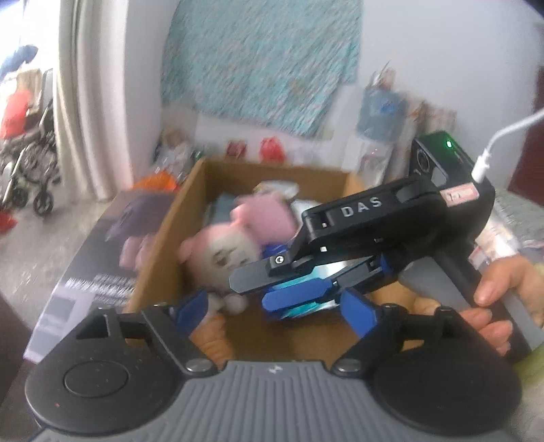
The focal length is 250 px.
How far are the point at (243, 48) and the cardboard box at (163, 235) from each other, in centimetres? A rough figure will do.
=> It's about 180 cm.
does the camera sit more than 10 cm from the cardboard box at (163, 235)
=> Yes
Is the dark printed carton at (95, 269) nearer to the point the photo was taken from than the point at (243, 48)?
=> Yes
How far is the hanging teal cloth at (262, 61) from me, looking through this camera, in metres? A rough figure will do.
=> 1.52 m or so.
